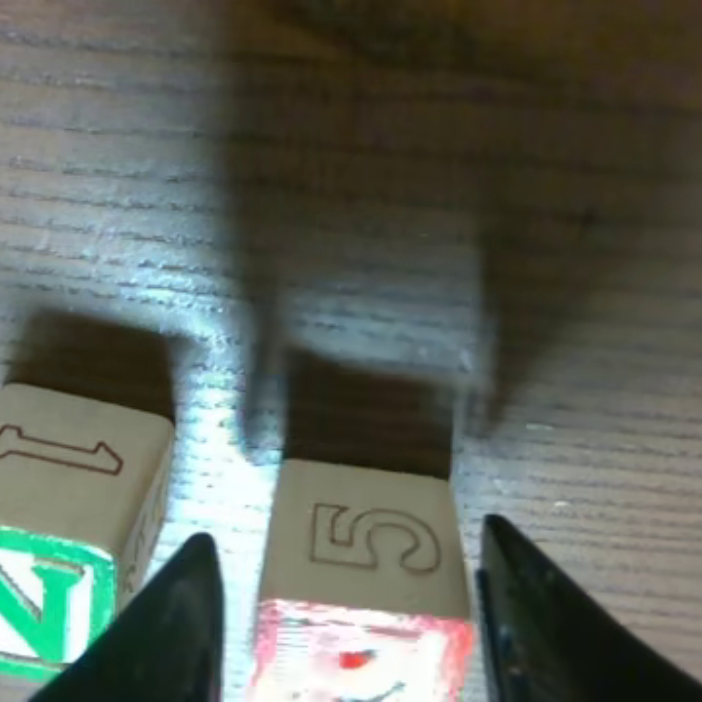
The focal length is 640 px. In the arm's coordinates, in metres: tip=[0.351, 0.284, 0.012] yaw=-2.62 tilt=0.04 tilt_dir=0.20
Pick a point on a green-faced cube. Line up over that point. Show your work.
Green-faced cube: at (24, 523)
Going straight down, the gripper lands at: (331, 580)
Gap right in the image ≈ -0.039 m
Gap up in the image ≈ 0.017 m
Image right, in the arm's axes = (cos(yaw), sin(yaw)) = (cos(-2.62), sin(-2.62)) = (-0.867, -0.498)
Image up, in the arm's axes = (-sin(yaw), cos(yaw)) = (0.498, -0.867)
Move = gap right × image right + gap up × image up = -0.039 × (-0.867, -0.498) + 0.017 × (0.498, -0.867) = (0.042, 0.005) m
New position = tip + move = (0.351, 0.284) + (0.042, 0.005) = (0.393, 0.289) m
Length of the move = √(0.042² + 0.005²) = 0.042 m
Lined up to begin with (within 0.02 m)? 0.042 ≥ 0.02, so no
